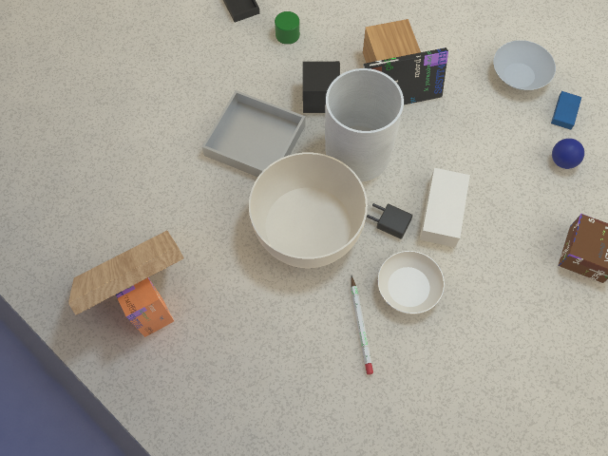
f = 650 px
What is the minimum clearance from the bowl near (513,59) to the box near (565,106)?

0.024 meters

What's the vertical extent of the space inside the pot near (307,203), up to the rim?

0.066 meters

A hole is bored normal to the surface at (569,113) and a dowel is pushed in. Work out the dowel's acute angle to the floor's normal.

0°

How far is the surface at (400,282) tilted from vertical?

90°

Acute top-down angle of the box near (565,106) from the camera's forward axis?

23°

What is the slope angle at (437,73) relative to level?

76°

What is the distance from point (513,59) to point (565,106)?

0.111 meters

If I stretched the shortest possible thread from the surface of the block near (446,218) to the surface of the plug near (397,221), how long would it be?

0.015 meters

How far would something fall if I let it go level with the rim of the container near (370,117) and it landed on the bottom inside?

0.126 meters

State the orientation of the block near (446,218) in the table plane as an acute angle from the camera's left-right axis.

76°

